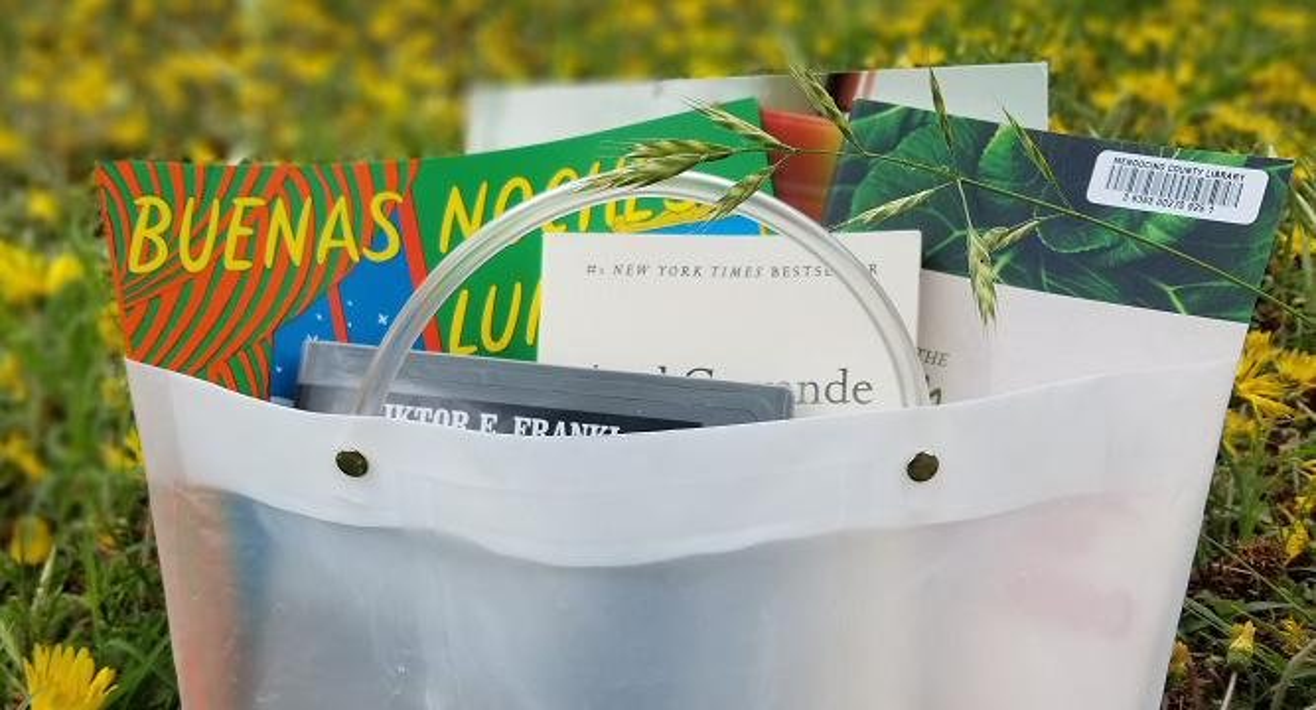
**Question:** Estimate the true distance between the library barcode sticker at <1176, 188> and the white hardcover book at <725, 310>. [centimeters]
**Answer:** approx 16.1 centimeters

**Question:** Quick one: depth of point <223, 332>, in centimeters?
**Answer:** I'd estimate 77.0 centimeters.

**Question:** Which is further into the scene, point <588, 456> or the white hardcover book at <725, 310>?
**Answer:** I think the white hardcover book at <725, 310>.

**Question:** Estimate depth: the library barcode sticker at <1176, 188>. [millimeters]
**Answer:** The depth is 740 millimeters.

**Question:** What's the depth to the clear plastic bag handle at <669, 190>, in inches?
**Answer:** Approximately 27.1 inches.

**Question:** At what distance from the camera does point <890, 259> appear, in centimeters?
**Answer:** I'd say 77.9 centimeters.

